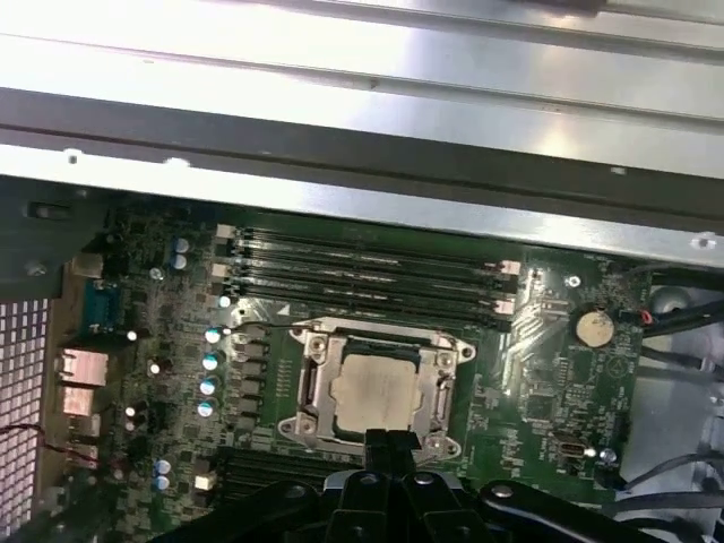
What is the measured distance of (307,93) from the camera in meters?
0.265

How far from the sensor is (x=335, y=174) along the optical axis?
9.7cm

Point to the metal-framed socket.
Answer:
(302,385)

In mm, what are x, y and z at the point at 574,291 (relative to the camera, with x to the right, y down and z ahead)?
(119, 7, 248)

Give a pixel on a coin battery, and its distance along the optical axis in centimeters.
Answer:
(592, 328), 24.3 centimeters

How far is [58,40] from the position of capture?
260 mm

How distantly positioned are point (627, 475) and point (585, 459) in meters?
0.039

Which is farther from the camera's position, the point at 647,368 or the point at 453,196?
the point at 647,368

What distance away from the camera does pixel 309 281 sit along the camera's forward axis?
24.9 cm

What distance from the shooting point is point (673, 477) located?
26.7cm

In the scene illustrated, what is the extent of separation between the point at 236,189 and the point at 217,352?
175 millimetres

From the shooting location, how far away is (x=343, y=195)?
0.319 ft

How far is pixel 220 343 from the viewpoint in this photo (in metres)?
0.253

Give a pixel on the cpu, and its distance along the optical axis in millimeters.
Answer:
[373, 389], 245 millimeters

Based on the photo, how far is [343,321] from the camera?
25.0 cm

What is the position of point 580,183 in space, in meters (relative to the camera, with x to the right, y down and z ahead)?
(0.047, -0.020, 0.095)

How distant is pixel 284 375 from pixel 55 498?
13.3 cm

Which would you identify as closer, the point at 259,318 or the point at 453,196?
the point at 453,196

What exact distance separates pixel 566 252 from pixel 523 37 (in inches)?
5.12
